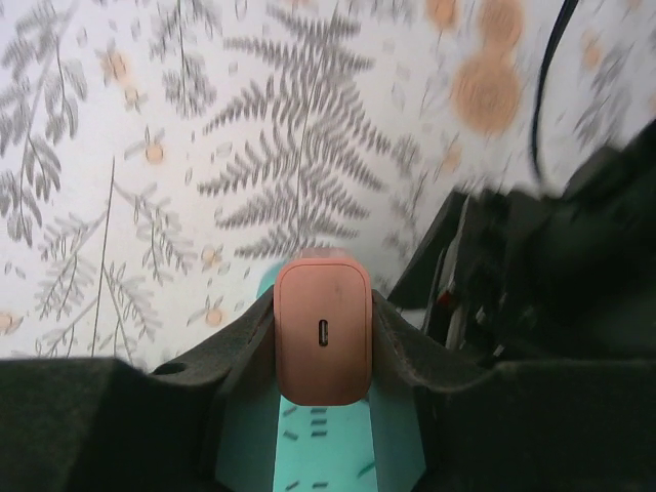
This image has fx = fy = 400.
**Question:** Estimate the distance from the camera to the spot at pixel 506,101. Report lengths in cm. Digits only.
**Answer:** 24.1

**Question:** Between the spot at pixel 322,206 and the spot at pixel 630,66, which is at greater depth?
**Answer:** spot at pixel 630,66

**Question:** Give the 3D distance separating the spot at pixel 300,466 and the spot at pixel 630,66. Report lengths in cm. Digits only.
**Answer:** 31.7

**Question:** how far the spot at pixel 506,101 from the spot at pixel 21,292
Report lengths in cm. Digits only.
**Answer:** 28.1

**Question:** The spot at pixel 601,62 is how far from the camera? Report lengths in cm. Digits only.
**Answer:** 25.4

